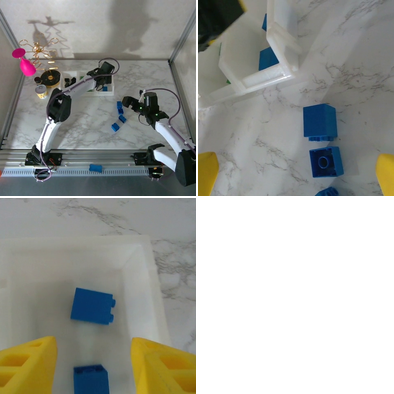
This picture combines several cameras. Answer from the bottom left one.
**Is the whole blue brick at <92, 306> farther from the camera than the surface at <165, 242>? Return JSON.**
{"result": false}

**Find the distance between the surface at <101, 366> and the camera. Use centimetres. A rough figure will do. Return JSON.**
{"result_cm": 17}

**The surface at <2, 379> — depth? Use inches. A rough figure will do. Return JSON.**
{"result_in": 2}

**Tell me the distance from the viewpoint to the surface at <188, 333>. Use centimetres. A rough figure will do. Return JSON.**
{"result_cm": 21}

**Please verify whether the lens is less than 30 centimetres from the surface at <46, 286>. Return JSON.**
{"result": true}

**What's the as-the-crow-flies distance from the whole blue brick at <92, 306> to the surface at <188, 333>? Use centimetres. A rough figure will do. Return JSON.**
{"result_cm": 13}

